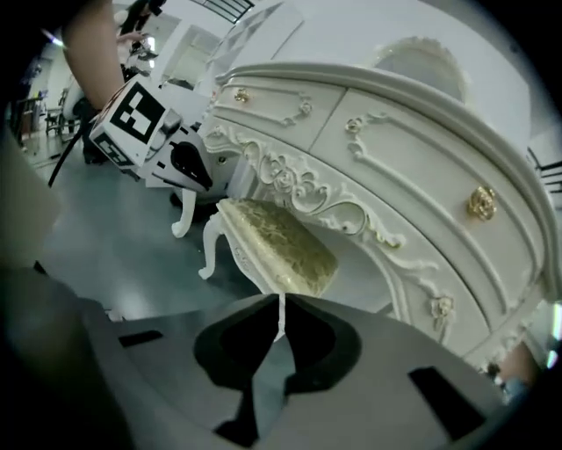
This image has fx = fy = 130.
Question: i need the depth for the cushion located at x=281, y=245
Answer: 28.9 cm.

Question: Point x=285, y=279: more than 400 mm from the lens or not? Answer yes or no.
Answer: No.

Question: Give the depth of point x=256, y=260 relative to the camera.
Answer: 26.2 cm.

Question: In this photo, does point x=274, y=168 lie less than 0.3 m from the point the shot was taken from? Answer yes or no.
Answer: Yes.

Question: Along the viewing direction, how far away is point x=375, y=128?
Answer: 11.6 cm.

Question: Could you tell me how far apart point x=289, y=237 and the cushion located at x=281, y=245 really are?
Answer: 4.7 cm.

